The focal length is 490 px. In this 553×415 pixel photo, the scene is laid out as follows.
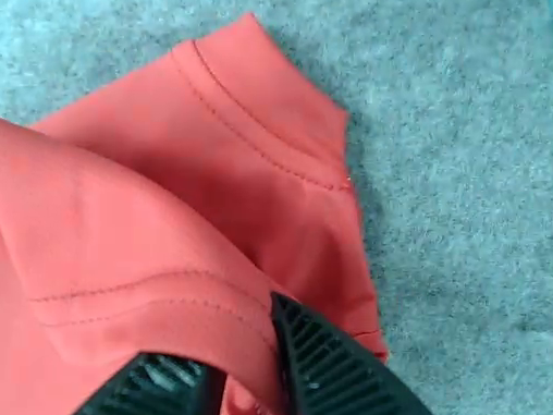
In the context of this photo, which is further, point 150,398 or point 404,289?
point 404,289

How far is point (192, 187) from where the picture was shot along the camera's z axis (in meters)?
0.160

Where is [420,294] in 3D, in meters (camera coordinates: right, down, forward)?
(0.055, 0.033, 0.188)

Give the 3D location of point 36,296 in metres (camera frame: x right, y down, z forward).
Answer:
(-0.064, 0.024, 0.132)

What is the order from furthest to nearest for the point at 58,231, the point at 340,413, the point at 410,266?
1. the point at 410,266
2. the point at 58,231
3. the point at 340,413

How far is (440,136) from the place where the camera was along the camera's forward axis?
176 mm

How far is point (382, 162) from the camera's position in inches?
6.99

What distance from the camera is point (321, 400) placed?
8.8 centimetres

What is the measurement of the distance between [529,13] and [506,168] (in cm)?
5.2

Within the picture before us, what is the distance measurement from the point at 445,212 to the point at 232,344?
108mm

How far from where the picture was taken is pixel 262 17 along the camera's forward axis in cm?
16.7

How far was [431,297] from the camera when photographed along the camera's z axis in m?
0.189

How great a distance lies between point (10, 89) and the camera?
0.170 meters

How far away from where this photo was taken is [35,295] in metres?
0.132

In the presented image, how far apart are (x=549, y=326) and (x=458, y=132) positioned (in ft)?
0.280

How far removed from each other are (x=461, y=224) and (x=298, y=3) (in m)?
0.097

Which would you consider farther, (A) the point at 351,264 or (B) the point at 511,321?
(B) the point at 511,321

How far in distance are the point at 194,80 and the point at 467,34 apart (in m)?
0.092

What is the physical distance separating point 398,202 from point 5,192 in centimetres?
12.6

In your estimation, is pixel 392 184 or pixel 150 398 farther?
pixel 392 184

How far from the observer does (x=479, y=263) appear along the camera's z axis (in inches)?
7.32

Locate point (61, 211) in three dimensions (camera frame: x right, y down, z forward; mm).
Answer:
(-55, 1, 128)

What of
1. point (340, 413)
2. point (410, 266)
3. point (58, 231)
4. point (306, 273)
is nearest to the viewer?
point (340, 413)
